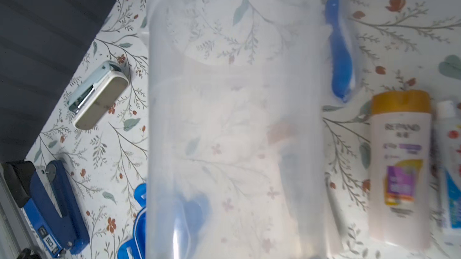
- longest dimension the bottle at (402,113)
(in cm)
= 11.8
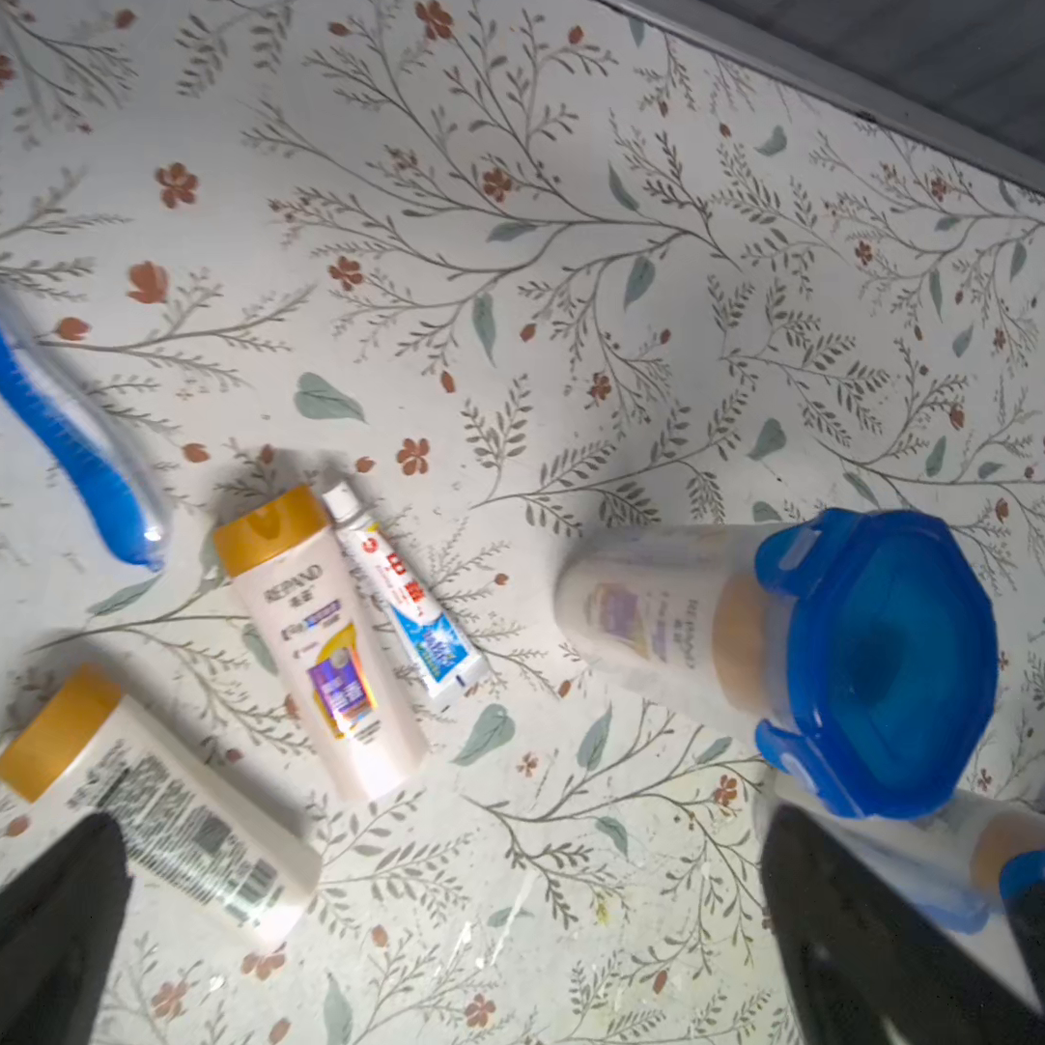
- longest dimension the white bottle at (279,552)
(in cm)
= 11.8
